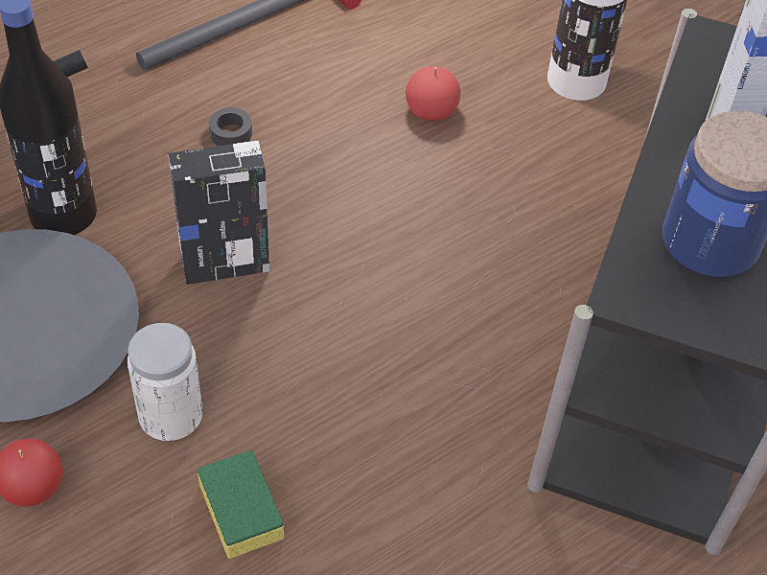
the sponge located at (x=241, y=504) distance to camera: 118.7 centimetres
d(the sponge located at (x=241, y=504), the box located at (x=220, y=211)): 30.9 centimetres
depth of the box located at (x=220, y=211): 130.6 centimetres
the spot at (x=724, y=79) depth value: 107.9 centimetres
which farther the spot at (x=563, y=171) vs the spot at (x=151, y=332): the spot at (x=563, y=171)
the bottle located at (x=43, y=129) depth value: 128.9 centimetres
lens-to-jar located at (x=165, y=381) distance: 118.1 centimetres
